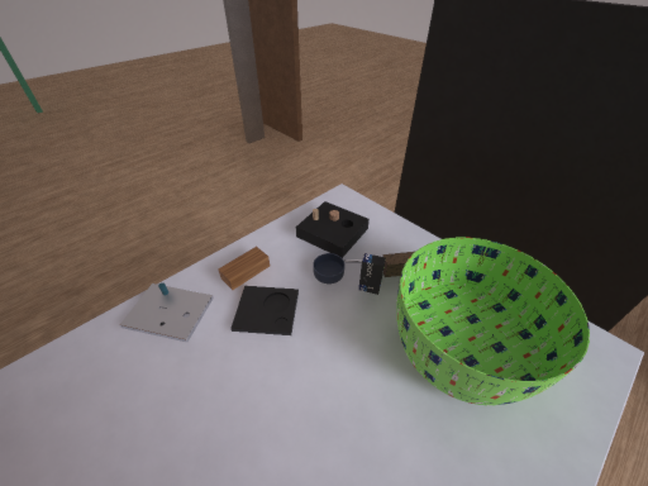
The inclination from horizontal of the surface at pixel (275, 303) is 1 degree.
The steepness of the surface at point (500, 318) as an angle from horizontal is 0 degrees.
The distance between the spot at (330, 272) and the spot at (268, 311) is 132 mm.
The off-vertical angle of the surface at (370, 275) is 0 degrees.
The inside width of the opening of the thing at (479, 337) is 224 mm.
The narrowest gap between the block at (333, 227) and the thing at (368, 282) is 64 mm.
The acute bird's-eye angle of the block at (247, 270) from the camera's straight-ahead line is 45 degrees.
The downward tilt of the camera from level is 43 degrees.
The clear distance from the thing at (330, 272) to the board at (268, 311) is 41 mm.
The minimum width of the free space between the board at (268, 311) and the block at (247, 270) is 12 mm.
